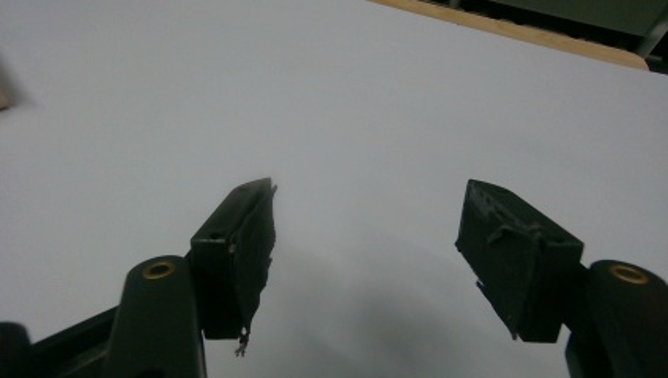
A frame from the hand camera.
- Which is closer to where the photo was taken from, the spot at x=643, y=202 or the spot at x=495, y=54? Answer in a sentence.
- Comparing the spot at x=643, y=202 and the spot at x=495, y=54, the smaller distance from the camera belongs to the spot at x=643, y=202.
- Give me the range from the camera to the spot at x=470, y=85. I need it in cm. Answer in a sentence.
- Seen from the camera, the spot at x=470, y=85 lies at a depth of 29.1cm.
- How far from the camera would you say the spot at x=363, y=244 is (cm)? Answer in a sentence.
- The spot at x=363, y=244 appears at a camera distance of 18.0cm.
